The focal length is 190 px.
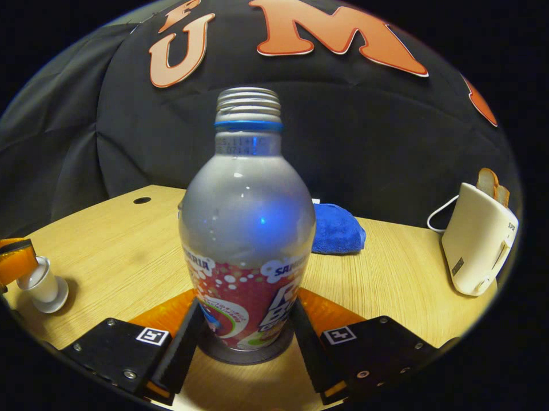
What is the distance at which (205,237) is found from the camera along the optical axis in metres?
0.065

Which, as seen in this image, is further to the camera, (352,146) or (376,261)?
(352,146)

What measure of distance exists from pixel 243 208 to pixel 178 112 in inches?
18.23

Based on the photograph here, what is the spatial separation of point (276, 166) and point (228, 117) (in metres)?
0.032

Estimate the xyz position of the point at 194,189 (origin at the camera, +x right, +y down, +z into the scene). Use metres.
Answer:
(-0.033, -0.008, 0.071)

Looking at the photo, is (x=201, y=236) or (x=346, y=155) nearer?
(x=201, y=236)

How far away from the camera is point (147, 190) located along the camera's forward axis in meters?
0.484

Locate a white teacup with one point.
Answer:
[46,287]

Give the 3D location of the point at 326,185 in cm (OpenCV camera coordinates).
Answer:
(10.5, -4.5, 35.2)

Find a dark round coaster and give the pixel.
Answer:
(243,354)

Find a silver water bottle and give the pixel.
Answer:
[246,228]

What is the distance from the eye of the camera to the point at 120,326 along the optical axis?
0.157ft

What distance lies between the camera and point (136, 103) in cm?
35.8

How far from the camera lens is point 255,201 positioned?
0.067 meters

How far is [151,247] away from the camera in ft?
0.758

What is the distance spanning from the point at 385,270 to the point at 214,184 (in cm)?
26.2

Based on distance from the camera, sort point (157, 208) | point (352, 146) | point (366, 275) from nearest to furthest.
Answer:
point (366, 275) → point (352, 146) → point (157, 208)

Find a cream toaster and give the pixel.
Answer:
[478,246]

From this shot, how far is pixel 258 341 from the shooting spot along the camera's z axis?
0.334 ft

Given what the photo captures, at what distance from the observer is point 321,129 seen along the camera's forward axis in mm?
297

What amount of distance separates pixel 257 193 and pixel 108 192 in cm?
75.2
